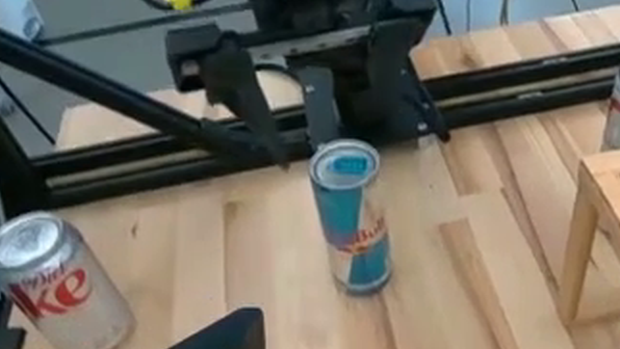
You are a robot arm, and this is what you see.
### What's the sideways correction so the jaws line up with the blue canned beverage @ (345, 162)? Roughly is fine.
Left by 2 inches

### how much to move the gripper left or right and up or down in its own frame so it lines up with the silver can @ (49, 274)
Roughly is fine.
Left by 10 inches, down by 5 inches

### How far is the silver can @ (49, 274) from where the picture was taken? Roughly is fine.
18 inches

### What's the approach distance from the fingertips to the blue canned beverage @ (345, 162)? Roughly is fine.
14 inches

